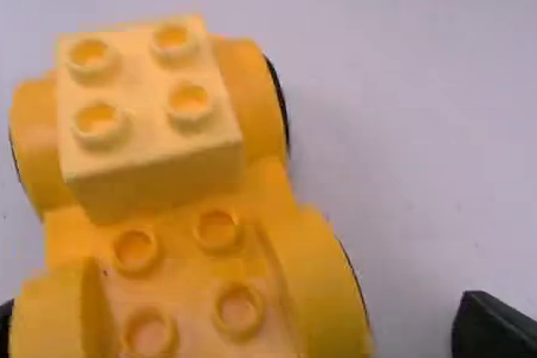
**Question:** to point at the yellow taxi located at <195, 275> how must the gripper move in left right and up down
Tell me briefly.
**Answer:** It needs 11 mm left and 15 mm up.

